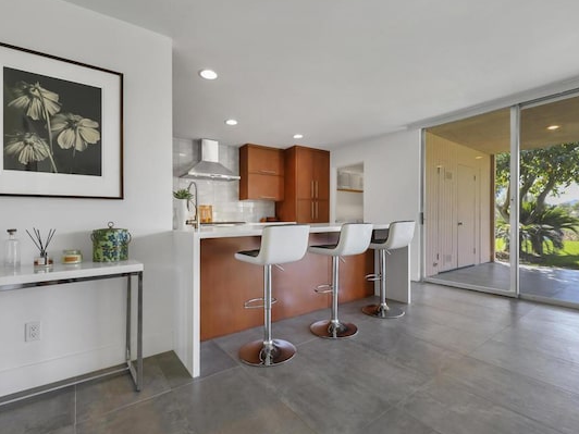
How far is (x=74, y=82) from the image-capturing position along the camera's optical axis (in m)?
1.79

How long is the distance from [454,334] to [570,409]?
0.94 meters

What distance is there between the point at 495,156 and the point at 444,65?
269cm

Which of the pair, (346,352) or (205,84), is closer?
(346,352)

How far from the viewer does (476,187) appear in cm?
511

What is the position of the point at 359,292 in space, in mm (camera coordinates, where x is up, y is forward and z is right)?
(-895, 3406, 839)

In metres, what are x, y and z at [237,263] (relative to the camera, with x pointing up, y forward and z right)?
(-0.40, 2.48, -0.44)

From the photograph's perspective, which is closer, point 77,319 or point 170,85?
point 77,319

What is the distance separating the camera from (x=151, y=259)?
2.05 meters

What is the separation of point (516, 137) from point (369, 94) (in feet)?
6.08

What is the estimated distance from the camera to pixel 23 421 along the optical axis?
140cm

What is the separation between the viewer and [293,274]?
2.82m

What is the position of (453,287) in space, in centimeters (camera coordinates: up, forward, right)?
(-98, 393, 227)

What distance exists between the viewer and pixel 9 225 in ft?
5.35

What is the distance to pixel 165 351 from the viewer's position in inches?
82.8

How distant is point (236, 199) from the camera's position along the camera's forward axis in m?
5.60

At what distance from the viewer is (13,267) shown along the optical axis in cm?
158

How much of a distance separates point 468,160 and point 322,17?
4.34 metres

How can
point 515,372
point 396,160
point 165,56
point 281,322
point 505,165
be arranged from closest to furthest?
1. point 515,372
2. point 165,56
3. point 281,322
4. point 505,165
5. point 396,160

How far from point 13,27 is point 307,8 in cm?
172

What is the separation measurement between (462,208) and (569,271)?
196 cm

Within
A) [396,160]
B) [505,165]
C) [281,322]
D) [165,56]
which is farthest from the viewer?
[396,160]

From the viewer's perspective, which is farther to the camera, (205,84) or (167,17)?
(205,84)
